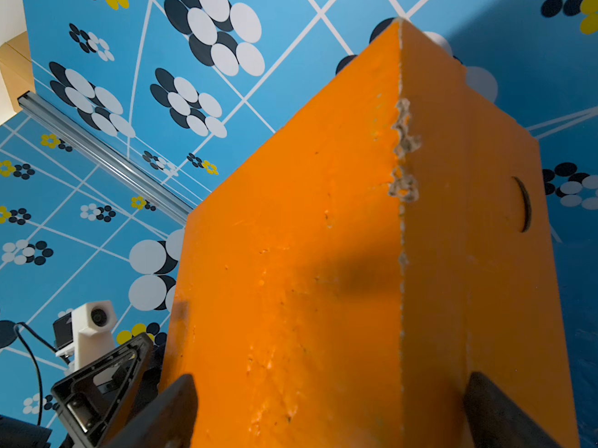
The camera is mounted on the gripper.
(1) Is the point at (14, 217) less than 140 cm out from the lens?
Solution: yep
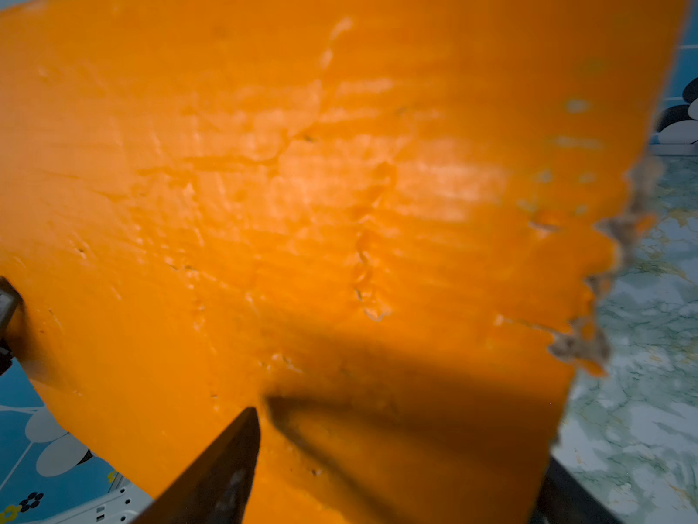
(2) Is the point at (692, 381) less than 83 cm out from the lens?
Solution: yep
